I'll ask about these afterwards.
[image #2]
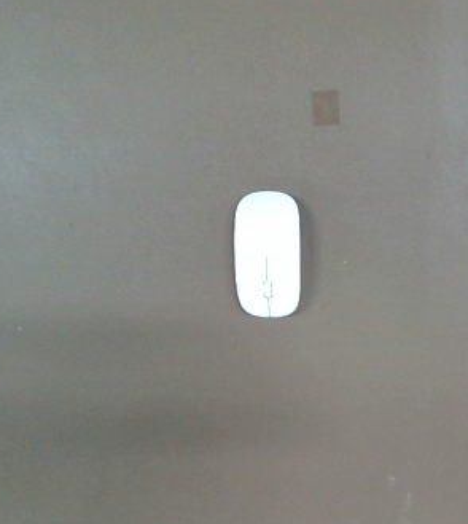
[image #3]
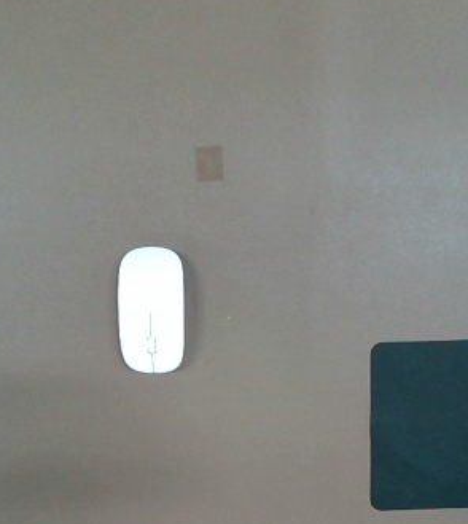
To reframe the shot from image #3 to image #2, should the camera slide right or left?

Left

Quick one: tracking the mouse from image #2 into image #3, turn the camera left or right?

Left

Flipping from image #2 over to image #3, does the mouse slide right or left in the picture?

Left

